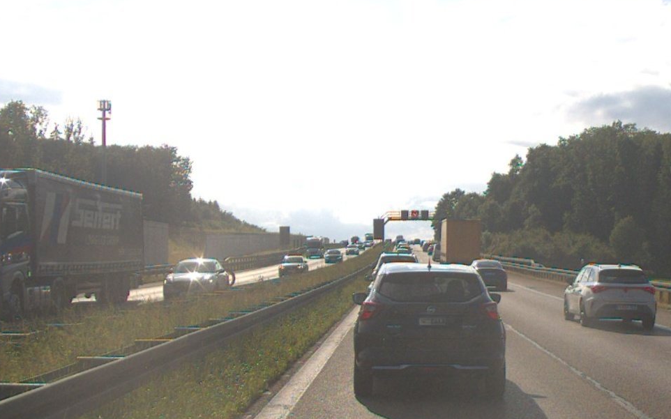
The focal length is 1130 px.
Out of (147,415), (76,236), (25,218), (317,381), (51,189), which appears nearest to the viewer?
(147,415)

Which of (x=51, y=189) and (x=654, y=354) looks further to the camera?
(x=51, y=189)

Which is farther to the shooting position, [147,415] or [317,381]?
[317,381]

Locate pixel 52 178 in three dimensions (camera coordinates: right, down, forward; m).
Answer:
(-8.23, -0.86, 33.87)

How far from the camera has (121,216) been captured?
4230cm

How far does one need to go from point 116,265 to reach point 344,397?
29.4 m

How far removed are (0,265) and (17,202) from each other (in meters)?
1.73

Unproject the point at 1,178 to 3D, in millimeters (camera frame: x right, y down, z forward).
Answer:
(-9323, -817, 32632)

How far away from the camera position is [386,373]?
12217mm

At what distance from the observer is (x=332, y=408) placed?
38.6 ft

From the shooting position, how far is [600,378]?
14.7 metres

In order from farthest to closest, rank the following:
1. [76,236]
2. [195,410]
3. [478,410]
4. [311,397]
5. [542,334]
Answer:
[76,236] → [542,334] → [311,397] → [478,410] → [195,410]

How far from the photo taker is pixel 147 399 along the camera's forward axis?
8911 mm

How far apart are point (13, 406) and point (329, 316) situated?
67.2 feet

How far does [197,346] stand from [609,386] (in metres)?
5.16

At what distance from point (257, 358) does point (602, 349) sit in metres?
8.29

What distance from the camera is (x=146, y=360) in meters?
9.61

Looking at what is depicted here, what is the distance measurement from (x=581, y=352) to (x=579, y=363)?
77.6 inches

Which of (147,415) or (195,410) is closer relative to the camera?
(147,415)

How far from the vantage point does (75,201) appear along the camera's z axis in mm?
36392

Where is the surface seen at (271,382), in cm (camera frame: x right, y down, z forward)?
(-78, 204, 1394)

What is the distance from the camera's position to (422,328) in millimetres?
12280

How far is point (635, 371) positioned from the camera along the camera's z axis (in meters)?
15.6
